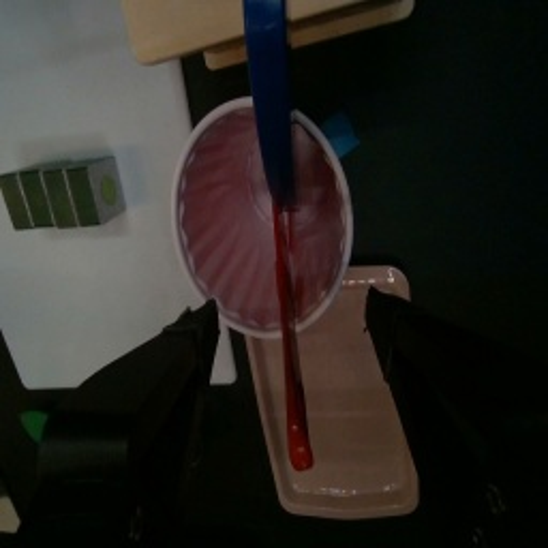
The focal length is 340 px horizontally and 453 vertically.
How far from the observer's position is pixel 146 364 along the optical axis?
94 millimetres

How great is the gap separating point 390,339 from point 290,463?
0.975 feet

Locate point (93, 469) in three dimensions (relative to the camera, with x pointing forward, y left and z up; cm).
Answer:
(6.9, 3.8, -3.1)

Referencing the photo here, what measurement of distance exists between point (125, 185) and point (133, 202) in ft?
0.04

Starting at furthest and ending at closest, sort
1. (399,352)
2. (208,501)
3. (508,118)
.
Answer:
(208,501), (508,118), (399,352)

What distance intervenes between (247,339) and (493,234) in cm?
22.8

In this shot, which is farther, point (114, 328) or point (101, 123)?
point (114, 328)

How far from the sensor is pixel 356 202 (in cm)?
27.8

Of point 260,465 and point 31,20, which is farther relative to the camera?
point 260,465

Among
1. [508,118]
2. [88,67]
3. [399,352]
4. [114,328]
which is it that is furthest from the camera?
[114,328]

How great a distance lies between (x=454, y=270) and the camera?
28.4 cm

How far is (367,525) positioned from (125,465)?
0.41 metres

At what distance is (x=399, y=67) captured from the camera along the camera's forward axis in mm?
242

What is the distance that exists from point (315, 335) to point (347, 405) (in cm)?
7.0

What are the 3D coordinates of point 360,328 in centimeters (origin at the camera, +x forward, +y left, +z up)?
(31.2, -7.9, -3.8)

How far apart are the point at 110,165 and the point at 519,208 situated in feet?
1.11

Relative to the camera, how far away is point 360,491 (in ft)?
1.24

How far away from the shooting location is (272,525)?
421 millimetres

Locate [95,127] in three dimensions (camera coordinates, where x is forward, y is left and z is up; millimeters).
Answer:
(288, 157, 96)

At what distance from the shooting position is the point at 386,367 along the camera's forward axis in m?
0.13

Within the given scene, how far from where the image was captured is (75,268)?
339 mm

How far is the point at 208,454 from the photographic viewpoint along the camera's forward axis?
1.302 feet

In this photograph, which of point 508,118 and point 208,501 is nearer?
point 508,118
